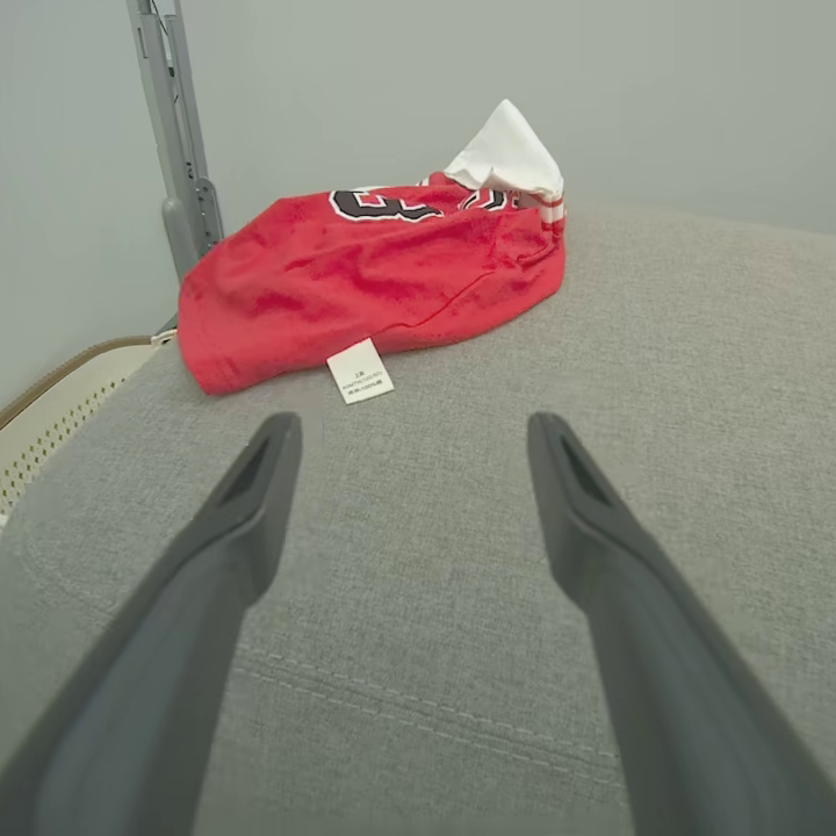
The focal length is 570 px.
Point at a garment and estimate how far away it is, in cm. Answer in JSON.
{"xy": [404, 265], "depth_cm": 33.7}
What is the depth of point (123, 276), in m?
0.754
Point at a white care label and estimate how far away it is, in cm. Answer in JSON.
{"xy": [358, 369], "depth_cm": 29.6}
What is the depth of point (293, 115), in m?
0.860
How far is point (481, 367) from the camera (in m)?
0.305
